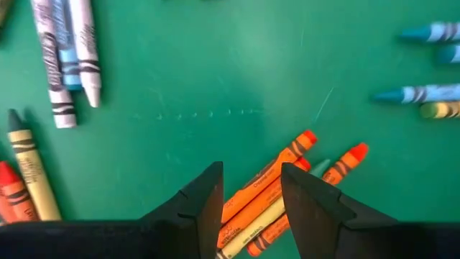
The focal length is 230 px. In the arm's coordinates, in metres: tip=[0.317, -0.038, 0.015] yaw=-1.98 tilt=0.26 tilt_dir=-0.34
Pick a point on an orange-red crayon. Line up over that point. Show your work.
Orange-red crayon: at (300, 144)
Going straight down, the gripper lands at: (250, 161)
Error right in the image ~ 0.026 m
Error up in the image ~ 0.010 m
Image right, in the arm's axes = (cos(yaw), sin(yaw)) = (cos(-1.98), sin(-1.98)) = (-0.398, -0.917)
Image up, in the arm's axes = (-sin(yaw), cos(yaw)) = (0.917, -0.398)
Move = error right * image right + error up * image up = 0.026 * (-0.398, -0.917) + 0.010 * (0.917, -0.398) = (-0.001, -0.028) m
Target = tip + move = (0.317, -0.038) + (-0.001, -0.028) = (0.316, -0.066) m
Length of the move = sqrt((-0.001)**2 + (-0.028)**2) = 0.028 m
Lined up to begin with (within 0.02 m)? 0.028 >= 0.02, so no
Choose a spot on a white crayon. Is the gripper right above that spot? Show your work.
White crayon: at (91, 57)
Going straight down, the gripper lands at: (250, 161)
Error right in the image ~ -0.082 m
Error up in the image ~ 0.057 m
Image right, in the arm's axes = (cos(yaw), sin(yaw)) = (cos(-1.98), sin(-1.98)) = (-0.398, -0.917)
Image up, in the arm's axes = (-sin(yaw), cos(yaw)) = (0.917, -0.398)
Move = error right * image right + error up * image up = -0.082 * (-0.398, -0.917) + 0.057 * (0.917, -0.398) = (0.085, 0.053) m
Target = tip + move = (0.317, -0.038) + (0.085, 0.053) = (0.402, 0.015) m
Length of the move = sqrt(0.085**2 + 0.053**2) = 0.100 m
Lined up (within 0.02 m)? 0.100 >= 0.02, so no
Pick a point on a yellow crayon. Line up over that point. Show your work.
Yellow crayon: at (19, 134)
Going straight down, the gripper lands at: (250, 161)
Error right in the image ~ -0.124 m
Error up in the image ~ 0.018 m
Image right, in the arm's axes = (cos(yaw), sin(yaw)) = (cos(-1.98), sin(-1.98)) = (-0.398, -0.917)
Image up, in the arm's axes = (-sin(yaw), cos(yaw)) = (0.917, -0.398)
Move = error right * image right + error up * image up = -0.124 * (-0.398, -0.917) + 0.018 * (0.917, -0.398) = (0.066, 0.107) m
Target = tip + move = (0.317, -0.038) + (0.066, 0.107) = (0.383, 0.069) m
Length of the move = sqrt(0.066**2 + 0.107**2) = 0.126 m
Lined up to begin with (within 0.02 m)? 0.126 >= 0.02, so no
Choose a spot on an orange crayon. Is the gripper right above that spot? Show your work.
Orange crayon: at (15, 191)
Going straight down, the gripper lands at: (250, 161)
Error right in the image ~ -0.130 m
Error up in the image ~ -0.014 m
Image right, in the arm's axes = (cos(yaw), sin(yaw)) = (cos(-1.98), sin(-1.98)) = (-0.398, -0.917)
Image up, in the arm's axes = (-sin(yaw), cos(yaw)) = (0.917, -0.398)
Move = error right * image right + error up * image up = -0.130 * (-0.398, -0.917) + (-0.014) * (0.917, -0.398) = (0.039, 0.125) m
Target = tip + move = (0.317, -0.038) + (0.039, 0.125) = (0.356, 0.087) m
Length of the move = sqrt(0.039**2 + 0.125**2) = 0.131 m
Lined up (within 0.02 m)? 0.131 >= 0.02, so no
